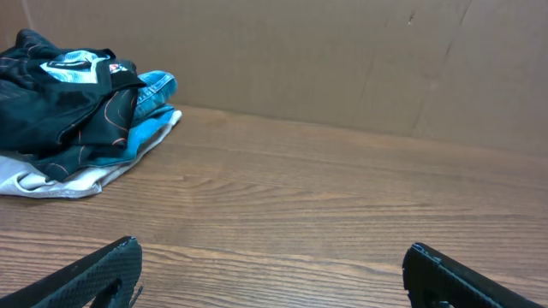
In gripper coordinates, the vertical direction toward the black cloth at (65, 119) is down.
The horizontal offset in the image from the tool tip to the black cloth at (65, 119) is 23.8cm left.
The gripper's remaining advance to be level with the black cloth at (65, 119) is 22.7cm.
